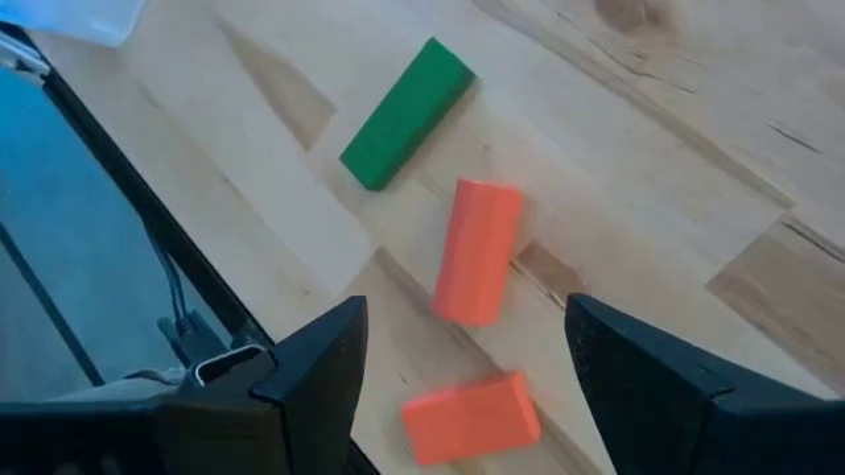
- The red-orange block at 470,421 stays where it is. Does the green block at 436,79 need to move up or down in the image to get there?
= down
- Does pushing the gripper 10 cm ahead make its fingertips overshoot the red-orange block at 470,421?
= Yes
